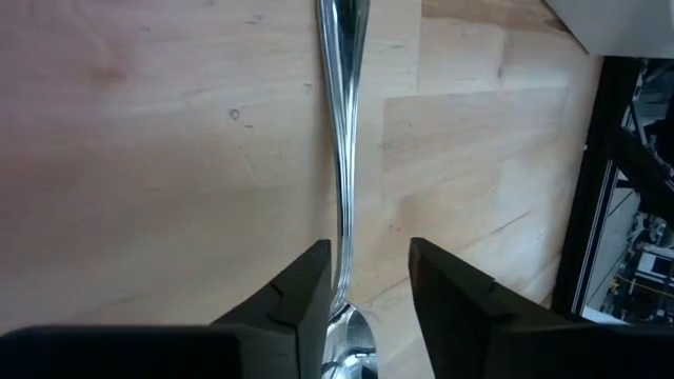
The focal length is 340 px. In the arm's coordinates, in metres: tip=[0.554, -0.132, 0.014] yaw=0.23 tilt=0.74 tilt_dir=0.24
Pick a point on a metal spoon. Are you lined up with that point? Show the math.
Metal spoon: at (342, 158)
Going straight down, the gripper lands at: (325, 229)
Offset right in the picture: about 0.004 m
Offset up in the picture: about 0.027 m
Picture right, in the arm's axes = (cos(yaw), sin(yaw)) = (cos(0.23), sin(0.23)) = (0.974, 0.228)
Picture up, in the arm's axes = (-sin(yaw), cos(yaw)) = (-0.228, 0.974)
Move = offset right * picture right + offset up * picture up = 0.004 * (0.974, 0.228) + 0.027 * (-0.228, 0.974) = (-0.002, 0.027) m
New position = tip + move = (0.554, -0.132) + (-0.002, 0.027) = (0.552, -0.105) m
Distance to move = sqrt((-0.002)^2 + 0.027^2) = 0.027 m
Lined up (within 0.02 m)? 0.027 >= 0.02, so no
